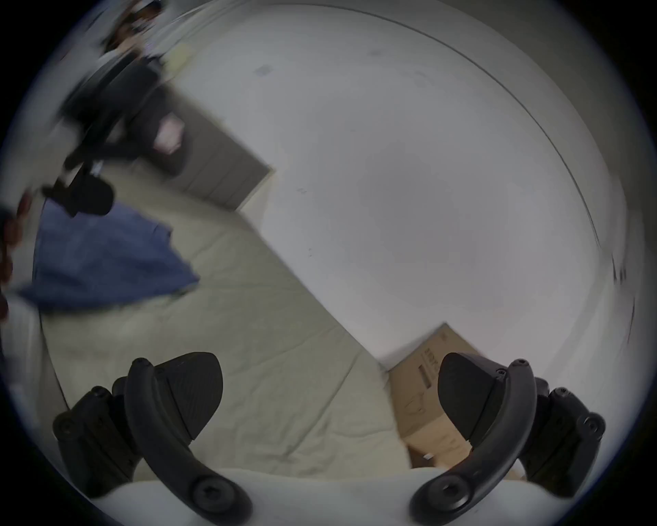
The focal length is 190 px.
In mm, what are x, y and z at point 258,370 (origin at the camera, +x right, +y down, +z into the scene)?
(-178, 271, 424)

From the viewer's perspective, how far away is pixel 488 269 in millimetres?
990

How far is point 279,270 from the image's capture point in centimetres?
104.7

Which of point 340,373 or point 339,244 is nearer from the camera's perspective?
point 340,373

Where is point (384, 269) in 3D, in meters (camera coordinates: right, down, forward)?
(0.332, 0.037, 1.122)

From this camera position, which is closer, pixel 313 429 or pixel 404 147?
pixel 313 429

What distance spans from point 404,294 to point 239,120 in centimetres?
187.2

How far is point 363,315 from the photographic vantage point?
1.15 m

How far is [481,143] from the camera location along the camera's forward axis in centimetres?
94.8

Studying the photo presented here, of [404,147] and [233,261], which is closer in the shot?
[233,261]

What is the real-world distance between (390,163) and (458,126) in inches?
26.85

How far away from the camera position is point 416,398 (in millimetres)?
719

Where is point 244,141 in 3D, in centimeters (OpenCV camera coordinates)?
(-66.2, -96.3, 125.3)

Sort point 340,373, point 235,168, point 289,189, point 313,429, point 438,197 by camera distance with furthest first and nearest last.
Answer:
point 289,189
point 438,197
point 235,168
point 340,373
point 313,429

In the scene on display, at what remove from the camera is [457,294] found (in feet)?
3.43

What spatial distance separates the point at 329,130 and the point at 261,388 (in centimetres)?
143.5

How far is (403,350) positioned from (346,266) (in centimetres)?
66.2

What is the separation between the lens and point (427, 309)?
1.08 metres

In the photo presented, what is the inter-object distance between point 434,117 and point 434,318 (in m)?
1.41

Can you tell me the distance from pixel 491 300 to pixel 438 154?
3.397 feet

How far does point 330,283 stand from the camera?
1.18 metres

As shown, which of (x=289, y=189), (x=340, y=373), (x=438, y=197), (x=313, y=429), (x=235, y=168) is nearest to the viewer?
(x=313, y=429)

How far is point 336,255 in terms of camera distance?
116.9 centimetres
